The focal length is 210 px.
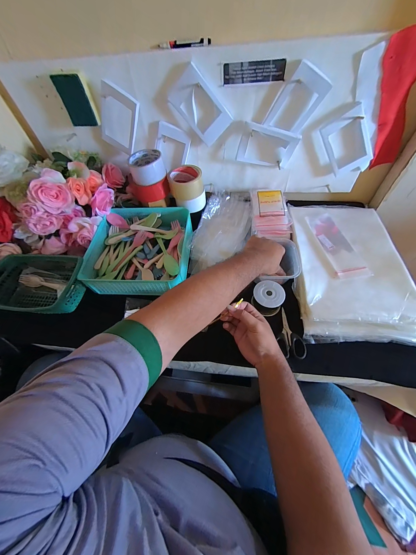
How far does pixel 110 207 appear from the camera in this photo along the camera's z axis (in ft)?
1.989

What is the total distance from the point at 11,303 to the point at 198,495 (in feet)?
2.061

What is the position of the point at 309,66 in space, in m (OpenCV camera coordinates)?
(0.204, -0.426, 0.424)

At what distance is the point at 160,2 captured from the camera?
0.431m

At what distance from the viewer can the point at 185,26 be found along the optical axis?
47.6cm

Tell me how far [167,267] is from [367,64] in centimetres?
59.5

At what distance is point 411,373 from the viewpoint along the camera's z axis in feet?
1.342

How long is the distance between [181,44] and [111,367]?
0.630m

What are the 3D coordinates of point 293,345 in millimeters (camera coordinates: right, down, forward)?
(178, 142, 437)

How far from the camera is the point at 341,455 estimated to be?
1.314 feet

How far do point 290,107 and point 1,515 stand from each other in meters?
0.726

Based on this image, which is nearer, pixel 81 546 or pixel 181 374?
pixel 81 546

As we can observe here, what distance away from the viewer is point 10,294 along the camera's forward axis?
568 mm

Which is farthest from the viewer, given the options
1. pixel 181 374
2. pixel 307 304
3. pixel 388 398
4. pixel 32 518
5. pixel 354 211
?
pixel 181 374

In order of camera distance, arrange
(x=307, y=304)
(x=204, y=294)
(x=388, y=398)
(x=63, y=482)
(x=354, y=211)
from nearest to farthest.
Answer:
1. (x=63, y=482)
2. (x=204, y=294)
3. (x=307, y=304)
4. (x=388, y=398)
5. (x=354, y=211)

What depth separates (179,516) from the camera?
0.243 meters

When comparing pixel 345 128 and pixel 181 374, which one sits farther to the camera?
pixel 181 374

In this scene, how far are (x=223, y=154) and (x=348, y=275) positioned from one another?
0.452 meters

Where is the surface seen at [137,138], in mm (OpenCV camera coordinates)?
(-193, -382, 575)

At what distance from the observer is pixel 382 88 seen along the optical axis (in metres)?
0.449

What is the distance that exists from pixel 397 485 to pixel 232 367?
724 millimetres

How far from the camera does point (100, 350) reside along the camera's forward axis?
0.231 metres
